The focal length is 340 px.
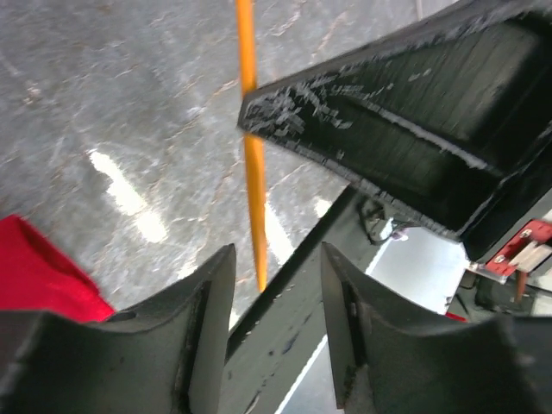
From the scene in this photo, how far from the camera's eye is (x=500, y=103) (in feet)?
0.305

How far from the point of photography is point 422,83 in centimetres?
9.5

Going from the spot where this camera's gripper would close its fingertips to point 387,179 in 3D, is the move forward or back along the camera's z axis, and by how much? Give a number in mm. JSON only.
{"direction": "back", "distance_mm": 38}

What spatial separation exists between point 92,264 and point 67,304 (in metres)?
0.030

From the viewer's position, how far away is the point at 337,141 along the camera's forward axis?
0.110 meters

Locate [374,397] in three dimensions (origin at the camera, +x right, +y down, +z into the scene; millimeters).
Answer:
(19, 37, 66)

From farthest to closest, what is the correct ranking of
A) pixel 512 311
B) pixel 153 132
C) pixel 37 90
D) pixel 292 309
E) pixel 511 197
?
pixel 512 311 → pixel 292 309 → pixel 153 132 → pixel 37 90 → pixel 511 197

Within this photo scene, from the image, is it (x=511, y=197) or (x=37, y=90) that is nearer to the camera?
(x=511, y=197)

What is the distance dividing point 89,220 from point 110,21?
0.105m

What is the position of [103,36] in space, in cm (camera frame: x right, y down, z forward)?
(-9.1, -8.8, 17.1)

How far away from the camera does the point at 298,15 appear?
0.886 feet

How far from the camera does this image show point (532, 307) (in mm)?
3560

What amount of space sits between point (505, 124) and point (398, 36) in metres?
0.039

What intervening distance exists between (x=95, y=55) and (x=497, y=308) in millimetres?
4411

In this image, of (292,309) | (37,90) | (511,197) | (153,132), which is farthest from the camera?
(292,309)

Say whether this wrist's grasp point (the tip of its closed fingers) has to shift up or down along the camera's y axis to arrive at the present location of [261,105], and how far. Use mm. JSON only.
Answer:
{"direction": "up", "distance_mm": 52}

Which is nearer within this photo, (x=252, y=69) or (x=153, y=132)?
(x=252, y=69)

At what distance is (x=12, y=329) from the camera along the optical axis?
33mm

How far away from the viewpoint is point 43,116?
15.9 cm

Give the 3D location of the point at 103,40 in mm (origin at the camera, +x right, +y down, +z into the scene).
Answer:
(-91, -86, 171)

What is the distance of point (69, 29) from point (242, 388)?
30.0 centimetres

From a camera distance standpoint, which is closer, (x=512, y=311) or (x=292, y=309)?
(x=292, y=309)

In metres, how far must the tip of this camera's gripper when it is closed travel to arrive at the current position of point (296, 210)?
0.172

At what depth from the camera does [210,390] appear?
0.088 m

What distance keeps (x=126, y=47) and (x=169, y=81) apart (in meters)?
0.029

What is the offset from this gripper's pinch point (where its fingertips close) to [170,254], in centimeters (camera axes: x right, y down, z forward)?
(-7.2, 1.2, 7.7)

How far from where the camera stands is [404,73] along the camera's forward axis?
0.312 feet
